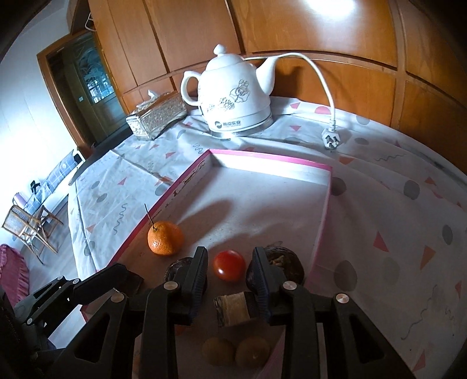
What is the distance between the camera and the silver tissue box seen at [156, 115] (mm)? Somewhere near 454 mm.
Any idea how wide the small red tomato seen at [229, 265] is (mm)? That'd be about 30 mm.
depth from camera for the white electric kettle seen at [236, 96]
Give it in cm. The depth is 28.7 cm.
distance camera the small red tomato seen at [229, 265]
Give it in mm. I'd say 148 mm.
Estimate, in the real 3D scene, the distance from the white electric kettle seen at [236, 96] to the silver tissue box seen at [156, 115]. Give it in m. I get 0.290 m.
